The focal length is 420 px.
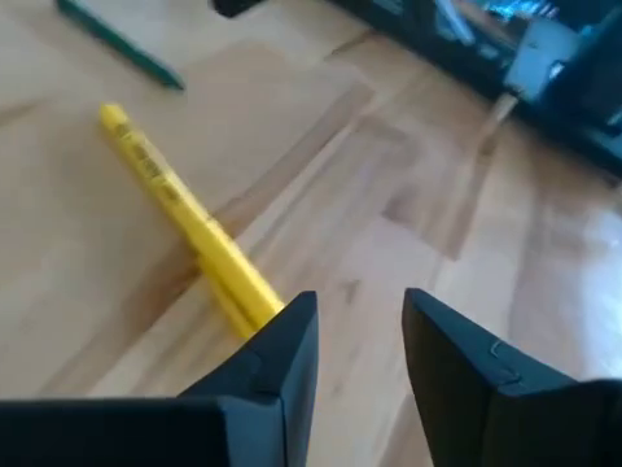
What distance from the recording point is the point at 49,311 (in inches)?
5.19

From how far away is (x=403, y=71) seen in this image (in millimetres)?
302

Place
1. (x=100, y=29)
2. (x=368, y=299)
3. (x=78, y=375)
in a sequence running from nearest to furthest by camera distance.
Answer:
(x=78, y=375) → (x=368, y=299) → (x=100, y=29)

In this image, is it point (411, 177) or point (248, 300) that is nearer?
point (248, 300)

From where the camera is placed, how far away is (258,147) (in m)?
0.207

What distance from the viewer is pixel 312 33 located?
294mm

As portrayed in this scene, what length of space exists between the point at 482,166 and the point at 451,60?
0.106m

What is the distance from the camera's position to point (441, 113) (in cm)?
28.3

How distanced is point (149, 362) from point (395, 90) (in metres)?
0.229

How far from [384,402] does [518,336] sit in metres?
0.079

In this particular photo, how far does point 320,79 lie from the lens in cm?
26.0

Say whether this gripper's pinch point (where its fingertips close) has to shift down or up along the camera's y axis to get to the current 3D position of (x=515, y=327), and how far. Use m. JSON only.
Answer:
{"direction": "down", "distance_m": 0.024}

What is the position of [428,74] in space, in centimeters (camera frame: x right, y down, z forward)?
(8.7, -11.8, 31.1)

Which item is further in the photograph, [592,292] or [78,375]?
[592,292]

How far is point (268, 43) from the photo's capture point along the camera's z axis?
0.267m

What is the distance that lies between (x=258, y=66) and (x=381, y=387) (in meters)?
0.190

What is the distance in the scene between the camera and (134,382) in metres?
0.128

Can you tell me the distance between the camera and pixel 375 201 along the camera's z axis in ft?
0.689

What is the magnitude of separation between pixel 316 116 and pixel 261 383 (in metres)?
0.197

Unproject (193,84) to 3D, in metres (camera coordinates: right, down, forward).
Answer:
(-0.061, -0.077, 0.220)

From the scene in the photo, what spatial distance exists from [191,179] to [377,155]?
0.104 m

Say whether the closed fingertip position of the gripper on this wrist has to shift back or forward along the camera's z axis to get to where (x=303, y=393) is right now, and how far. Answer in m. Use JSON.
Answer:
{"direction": "back", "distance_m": 0.032}

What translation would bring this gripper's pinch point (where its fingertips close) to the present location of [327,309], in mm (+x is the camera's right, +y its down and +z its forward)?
(-6, 11, 55)

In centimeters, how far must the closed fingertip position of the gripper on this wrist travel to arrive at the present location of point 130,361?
7.5

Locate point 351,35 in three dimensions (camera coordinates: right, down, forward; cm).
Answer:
(3.0, -14.6, 30.9)

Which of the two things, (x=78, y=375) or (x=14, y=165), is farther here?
(x=14, y=165)

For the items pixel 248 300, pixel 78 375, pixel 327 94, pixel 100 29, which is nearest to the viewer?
pixel 78 375
